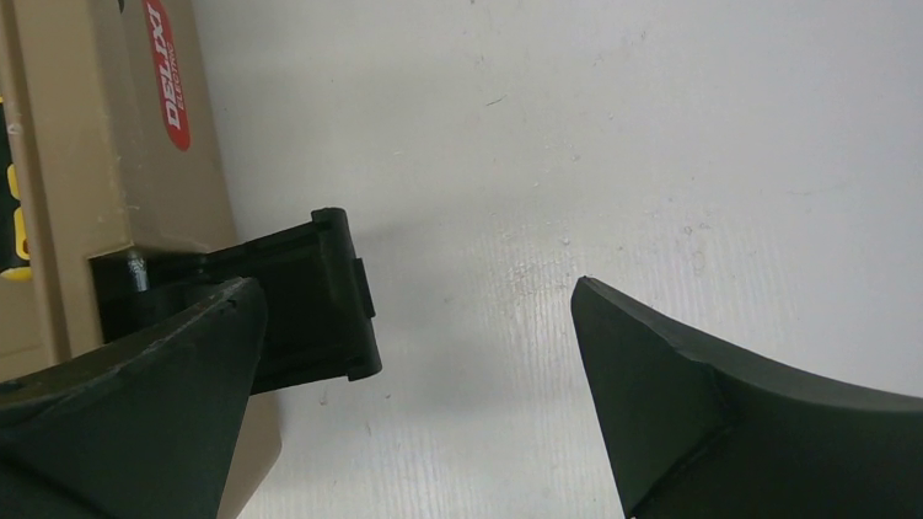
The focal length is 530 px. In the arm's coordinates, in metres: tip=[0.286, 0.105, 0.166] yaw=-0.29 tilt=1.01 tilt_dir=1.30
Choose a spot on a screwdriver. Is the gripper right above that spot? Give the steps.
Screwdriver: at (1, 206)
Spot straight below the gripper: (432, 296)
Error right in the picture ≈ -0.226 m
Error up in the picture ≈ 0.046 m
Picture right, in the arm's axes = (cos(yaw), sin(yaw)) = (cos(-0.29), sin(-0.29)) = (0.958, -0.286)
Picture up, in the arm's axes = (-sin(yaw), cos(yaw)) = (0.286, 0.958)
Move = error right · picture right + error up · picture up = -0.226 · (0.958, -0.286) + 0.046 · (0.286, 0.958) = (-0.203, 0.109) m
Goal = tip + move = (0.286, 0.105) + (-0.203, 0.109) = (0.083, 0.214) m
Length of the move = √((-0.203)² + 0.109²) = 0.230 m
Lined up (within 0.02 m)? 0.230 ≥ 0.02, so no
